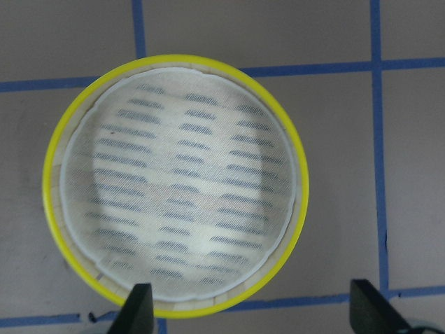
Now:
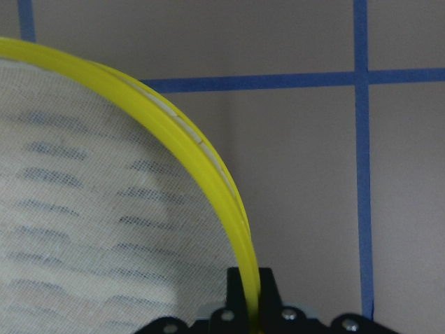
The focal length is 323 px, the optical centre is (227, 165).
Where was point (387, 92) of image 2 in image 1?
[395, 75]
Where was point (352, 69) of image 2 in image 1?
[370, 59]
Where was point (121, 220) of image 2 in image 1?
[230, 152]
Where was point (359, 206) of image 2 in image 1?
[375, 159]
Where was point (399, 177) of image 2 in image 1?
[404, 138]
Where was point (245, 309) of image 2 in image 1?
on the gripper
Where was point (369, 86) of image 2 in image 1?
[382, 71]
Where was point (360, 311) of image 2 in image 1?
[377, 239]
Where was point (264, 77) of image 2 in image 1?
[307, 65]
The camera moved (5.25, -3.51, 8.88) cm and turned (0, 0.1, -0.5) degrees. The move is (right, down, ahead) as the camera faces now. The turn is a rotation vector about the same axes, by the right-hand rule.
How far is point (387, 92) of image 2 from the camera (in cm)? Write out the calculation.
In image 1: (395, 75)
Lens distortion: small
Corrected for the turn = (395, 75) rotated by (0, -0.1, 0.5) degrees = (395, 77)
Parallax in y = 77 − 92 = -15 px
Pixels from centre = 77 − 165 = -88 px
Depth = (focal length × move down − pixels from centre × move ahead) / parallax = (323 × (-3.51) − (-88) × 8.88) / (-15) = (-1133.73 − (-781.44)) / (-15) = -352.29 / (-15) = 23.5 cm
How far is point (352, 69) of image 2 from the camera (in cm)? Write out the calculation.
In image 1: (370, 59)
Lens distortion: small
Corrected for the turn = (370, 59) rotated by (0, -0.1, 0.5) degrees = (370, 60)
Parallax in x = 370 − 352 = 18 px
Pixels from centre = 370 − 227 = 143 px
Depth = (focal length × move right − pixels from centre × move ahead) / parallax = (323 × 5.25 − 143 × 8.88) / 18 = (1695.75 − 1269.84) / 18 = 425.91 / 18 = 23.7 cm
